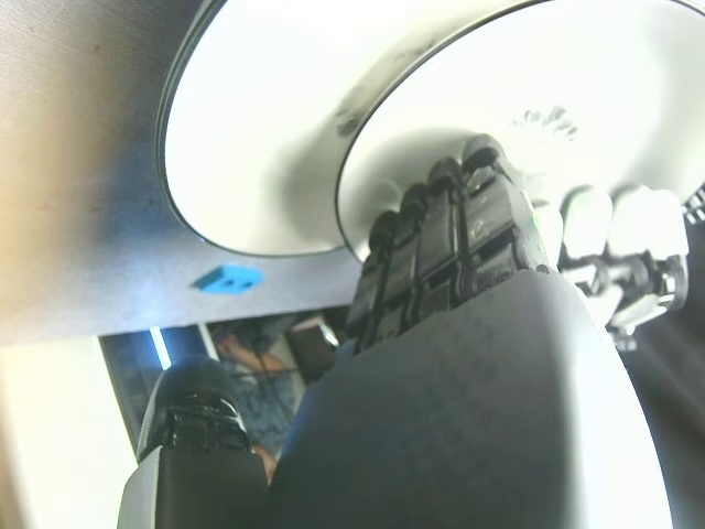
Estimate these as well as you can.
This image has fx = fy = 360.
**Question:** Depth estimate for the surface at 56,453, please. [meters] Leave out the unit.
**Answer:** 0.381

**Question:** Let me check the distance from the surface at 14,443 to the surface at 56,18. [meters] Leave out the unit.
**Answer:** 0.487

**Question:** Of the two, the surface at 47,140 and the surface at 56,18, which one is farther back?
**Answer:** surface at 47,140

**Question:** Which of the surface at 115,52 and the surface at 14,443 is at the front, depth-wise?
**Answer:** surface at 115,52

